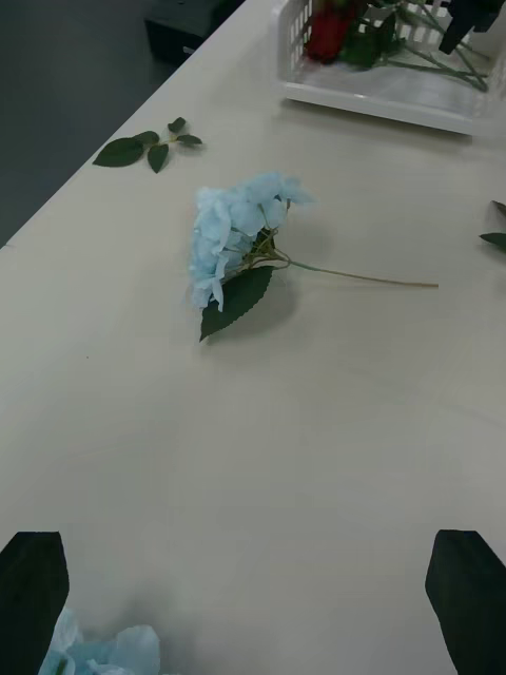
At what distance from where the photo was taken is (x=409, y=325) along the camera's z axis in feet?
1.487

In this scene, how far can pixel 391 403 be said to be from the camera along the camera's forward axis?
408 millimetres

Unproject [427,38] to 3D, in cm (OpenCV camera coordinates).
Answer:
(31.7, -53.8, 73.3)

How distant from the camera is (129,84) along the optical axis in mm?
2088

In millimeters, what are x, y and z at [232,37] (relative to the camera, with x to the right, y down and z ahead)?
(-35, -580, 788)

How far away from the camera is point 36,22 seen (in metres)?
2.430

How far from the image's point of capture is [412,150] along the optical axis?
0.609 meters

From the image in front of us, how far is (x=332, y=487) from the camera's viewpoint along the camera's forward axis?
0.368 m

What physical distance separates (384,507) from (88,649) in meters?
0.247

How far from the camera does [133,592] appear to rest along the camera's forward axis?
330mm

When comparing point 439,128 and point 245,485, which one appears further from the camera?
point 439,128

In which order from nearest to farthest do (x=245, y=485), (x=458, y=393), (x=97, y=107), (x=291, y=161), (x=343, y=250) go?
(x=245, y=485) < (x=458, y=393) < (x=343, y=250) < (x=291, y=161) < (x=97, y=107)

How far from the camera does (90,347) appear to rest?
17.52 inches

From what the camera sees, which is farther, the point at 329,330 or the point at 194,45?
the point at 194,45

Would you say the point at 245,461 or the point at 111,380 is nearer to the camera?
the point at 245,461

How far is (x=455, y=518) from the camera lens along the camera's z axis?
354 millimetres

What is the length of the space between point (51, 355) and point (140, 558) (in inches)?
8.95

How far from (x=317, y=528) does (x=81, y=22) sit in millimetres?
3089

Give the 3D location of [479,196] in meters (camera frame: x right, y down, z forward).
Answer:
(0.311, -0.192, 0.558)

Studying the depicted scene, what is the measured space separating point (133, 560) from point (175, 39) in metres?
2.410

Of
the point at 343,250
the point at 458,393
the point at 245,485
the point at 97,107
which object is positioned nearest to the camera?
the point at 245,485

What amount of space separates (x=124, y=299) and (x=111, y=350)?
0.222 feet

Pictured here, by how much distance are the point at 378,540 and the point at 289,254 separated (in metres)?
0.323
